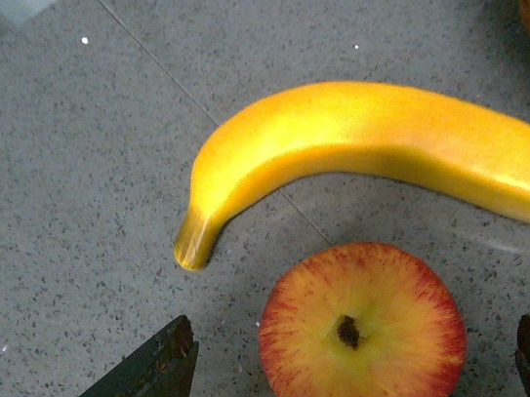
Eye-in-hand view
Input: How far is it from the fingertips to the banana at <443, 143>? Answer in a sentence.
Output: The banana at <443, 143> is 9.1 centimetres away.
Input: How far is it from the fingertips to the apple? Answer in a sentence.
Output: The apple is 1.2 centimetres away.
